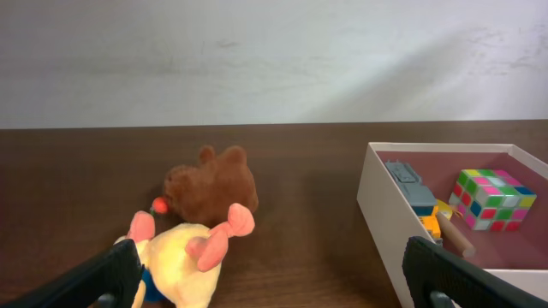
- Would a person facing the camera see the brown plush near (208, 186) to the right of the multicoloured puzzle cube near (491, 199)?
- yes
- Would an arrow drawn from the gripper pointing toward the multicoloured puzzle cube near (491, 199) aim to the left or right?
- right
